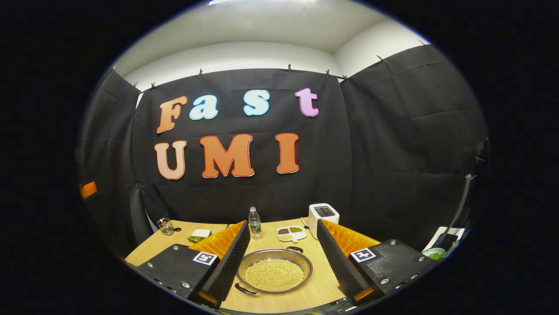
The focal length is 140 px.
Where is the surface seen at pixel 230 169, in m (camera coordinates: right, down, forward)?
(-0.322, 0.060, 0.863)

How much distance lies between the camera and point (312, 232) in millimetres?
598

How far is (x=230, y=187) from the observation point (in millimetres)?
856

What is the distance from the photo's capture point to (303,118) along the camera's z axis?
97.6 centimetres

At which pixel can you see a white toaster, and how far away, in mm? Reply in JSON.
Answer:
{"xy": [323, 215], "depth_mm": 546}

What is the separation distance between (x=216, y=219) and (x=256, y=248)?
447 mm

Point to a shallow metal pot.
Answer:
(274,274)

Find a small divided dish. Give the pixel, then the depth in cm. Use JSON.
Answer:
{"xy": [291, 233], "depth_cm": 61.7}

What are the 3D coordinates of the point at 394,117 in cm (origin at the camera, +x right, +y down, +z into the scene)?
(74.8, -32.1, 65.7)

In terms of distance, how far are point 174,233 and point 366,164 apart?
1389mm

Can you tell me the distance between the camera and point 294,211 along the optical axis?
910 millimetres

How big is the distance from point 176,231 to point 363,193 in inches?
51.77

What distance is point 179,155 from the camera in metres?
0.805

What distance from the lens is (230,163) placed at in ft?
2.830

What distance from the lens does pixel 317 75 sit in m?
1.036

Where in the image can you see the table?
(319, 286)

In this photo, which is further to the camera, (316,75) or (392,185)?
(316,75)

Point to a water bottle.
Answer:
(254, 220)

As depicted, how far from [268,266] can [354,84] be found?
1.531m

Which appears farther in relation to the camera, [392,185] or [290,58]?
[290,58]

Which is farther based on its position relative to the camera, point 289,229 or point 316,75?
point 316,75

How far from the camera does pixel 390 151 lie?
71.1 centimetres
